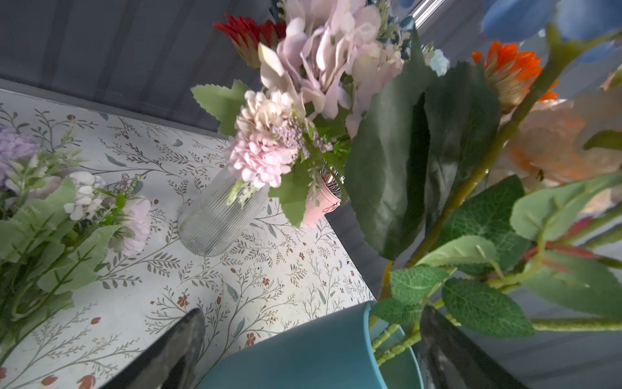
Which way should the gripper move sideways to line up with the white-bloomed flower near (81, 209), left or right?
left
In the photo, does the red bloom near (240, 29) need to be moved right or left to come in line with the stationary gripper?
right
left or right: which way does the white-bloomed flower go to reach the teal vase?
right
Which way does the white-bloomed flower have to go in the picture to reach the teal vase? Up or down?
down
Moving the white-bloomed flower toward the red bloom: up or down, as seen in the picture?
up
